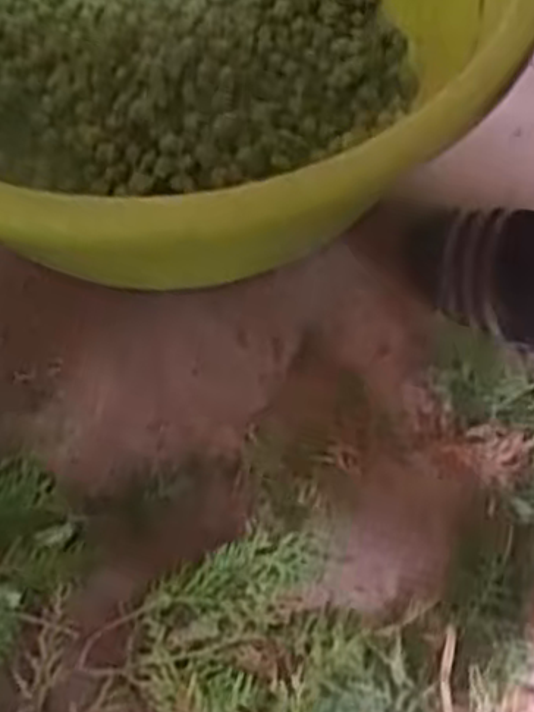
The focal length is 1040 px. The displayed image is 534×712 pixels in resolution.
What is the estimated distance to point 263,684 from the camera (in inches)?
22.51

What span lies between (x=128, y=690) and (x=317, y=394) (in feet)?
0.634

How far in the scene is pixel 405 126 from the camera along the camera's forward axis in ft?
1.592

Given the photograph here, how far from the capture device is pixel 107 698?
22.52 inches

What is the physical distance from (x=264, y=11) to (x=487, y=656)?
0.435 metres

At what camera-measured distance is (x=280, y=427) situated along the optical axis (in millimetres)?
622

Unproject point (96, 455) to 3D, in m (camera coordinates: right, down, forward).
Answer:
(-0.099, 0.056, 0.622)

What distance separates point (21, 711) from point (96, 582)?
0.072 metres

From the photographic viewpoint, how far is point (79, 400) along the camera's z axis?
633 millimetres

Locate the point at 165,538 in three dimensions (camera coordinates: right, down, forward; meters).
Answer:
(-0.057, 0.099, 0.601)

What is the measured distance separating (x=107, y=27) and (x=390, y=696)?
17.54 inches

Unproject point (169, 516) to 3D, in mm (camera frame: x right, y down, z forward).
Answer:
(-55, 88, 606)

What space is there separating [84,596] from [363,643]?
152mm

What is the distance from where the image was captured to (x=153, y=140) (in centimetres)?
64.9

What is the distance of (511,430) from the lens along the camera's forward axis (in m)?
0.625

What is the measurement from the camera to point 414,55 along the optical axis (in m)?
0.703

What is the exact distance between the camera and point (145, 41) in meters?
0.672

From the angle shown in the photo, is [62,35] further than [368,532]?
Yes

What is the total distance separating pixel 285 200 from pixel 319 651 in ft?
0.818
